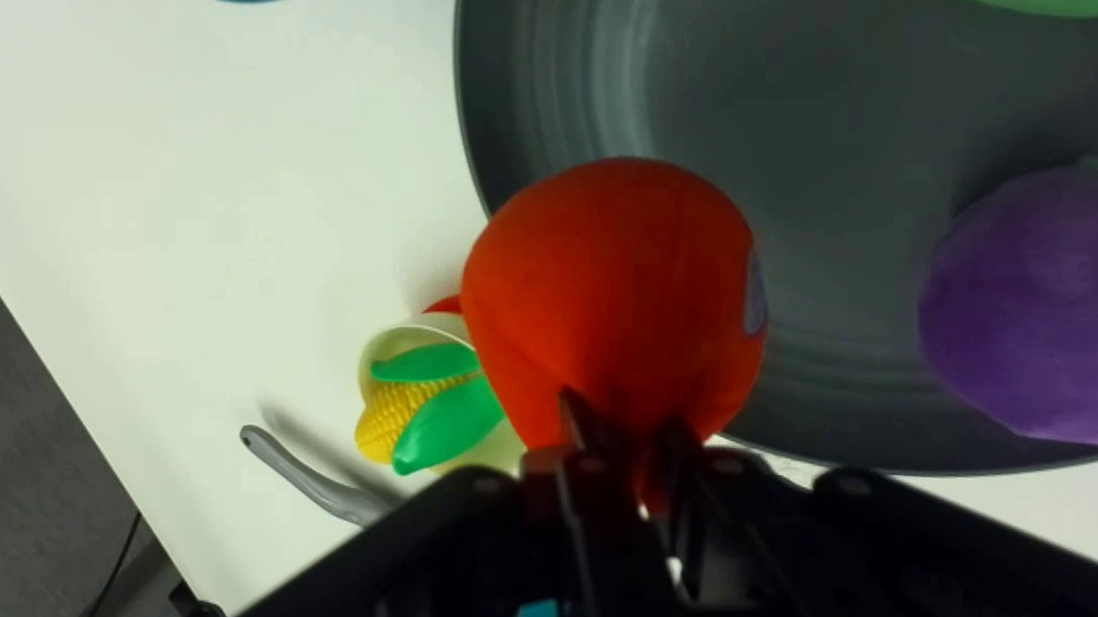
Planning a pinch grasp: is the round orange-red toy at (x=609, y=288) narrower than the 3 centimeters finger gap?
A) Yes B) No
B
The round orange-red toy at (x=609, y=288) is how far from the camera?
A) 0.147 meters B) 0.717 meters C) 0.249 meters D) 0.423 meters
A
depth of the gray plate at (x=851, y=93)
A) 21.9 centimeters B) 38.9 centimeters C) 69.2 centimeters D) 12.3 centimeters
A
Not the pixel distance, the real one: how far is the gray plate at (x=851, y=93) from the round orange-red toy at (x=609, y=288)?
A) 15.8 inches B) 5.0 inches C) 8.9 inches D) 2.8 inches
B
